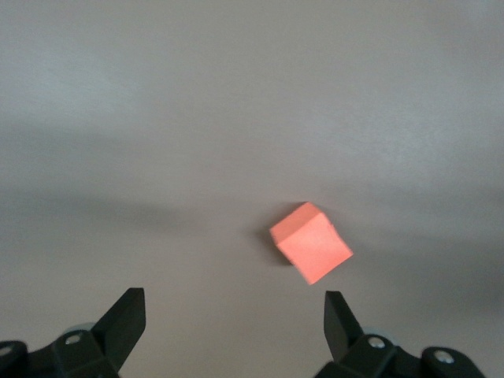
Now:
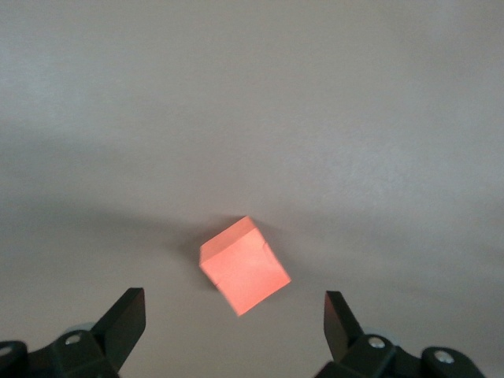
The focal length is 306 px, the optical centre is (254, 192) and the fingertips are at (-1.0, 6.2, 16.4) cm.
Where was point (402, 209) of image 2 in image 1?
[446, 186]
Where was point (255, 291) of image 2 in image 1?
[324, 264]
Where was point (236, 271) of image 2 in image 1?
[307, 248]
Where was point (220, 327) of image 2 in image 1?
[292, 295]
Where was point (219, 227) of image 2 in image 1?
[284, 213]
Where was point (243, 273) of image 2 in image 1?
[312, 249]
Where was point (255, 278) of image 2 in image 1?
[323, 253]
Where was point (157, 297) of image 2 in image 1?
[236, 274]
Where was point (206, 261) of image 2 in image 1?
[282, 241]
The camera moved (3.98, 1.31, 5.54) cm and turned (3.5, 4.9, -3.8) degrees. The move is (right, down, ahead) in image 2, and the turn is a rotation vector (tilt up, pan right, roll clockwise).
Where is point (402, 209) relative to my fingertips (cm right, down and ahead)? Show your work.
In image 1: (446, 186)
Lens distortion: small
Corrected for the turn = (446, 186) rotated by (-3.5, -4.9, 3.8) degrees = (411, 216)
Disparity in x = 411 − 402 = 9 px, too small to triangulate
Estimated depth ≈ 35.1 cm
Right of the camera = (x − centre x) × depth ÷ focal length = (402 − 254) × 35.1 ÷ 306 = 17.0 cm
Down from the camera = (y − centre y) × depth ÷ focal length = (209 − 192) × 35.1 ÷ 306 = 2.0 cm
Offset = (right, down, depth) − fingertips = (17.0, 2.0, 35.1) − (-1.0, 6.2, 16.4) = (18.0, -4.2, 18.7) cm
Is that point where the fingertips would close? no
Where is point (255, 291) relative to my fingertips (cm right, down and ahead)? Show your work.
In image 1: (324, 264)
Lens distortion: small
Corrected for the turn = (324, 264) rotated by (-3.5, -4.9, 3.8) degrees = (292, 286)
Disparity in x = 292 − 255 = 37 px
Pixels from centre = 292 − 254 = 38 px
Depth = (focal length × move right − pixels from centre × move ahead) ÷ disparity = (306 × 3.98 − 38 × 5.54) ÷ 37 = (1217.88 − 210.52) ÷ 37 = 1007.36 ÷ 37 = 27.2 cm
Right of the camera = (x − centre x) × depth ÷ focal length = (255 − 254) × 27.2 ÷ 306 = 0.1 cm
Down from the camera = (y − centre y) × depth ÷ focal length = (291 − 192) × 27.2 ÷ 306 = 8.8 cm
Offset = (right, down, depth) − fingertips = (0.1, 8.8, 27.2) − (-1.0, 6.2, 16.4) = (1.1, 2.6, 10.8) cm
Is that point where the fingertips would close? no
